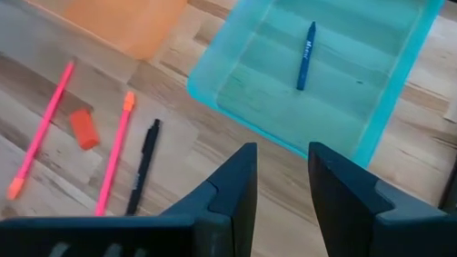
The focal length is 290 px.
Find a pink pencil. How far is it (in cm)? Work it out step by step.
Position in the image: (14, 188)
Edges: (10, 199), (74, 63)
Apparent span = sqrt((74 - 10)^2 + (199 - 63)^2) = 150 px
Real span: about 18.0 cm
Distance from the camera = focal length * real span / apparent span = 290 * 18.0 / 150 = 34.8 cm
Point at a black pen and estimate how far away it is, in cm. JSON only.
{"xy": [150, 140], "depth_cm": 34.4}
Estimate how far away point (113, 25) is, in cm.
40.3
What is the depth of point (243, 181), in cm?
7.4
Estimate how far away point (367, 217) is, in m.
0.063
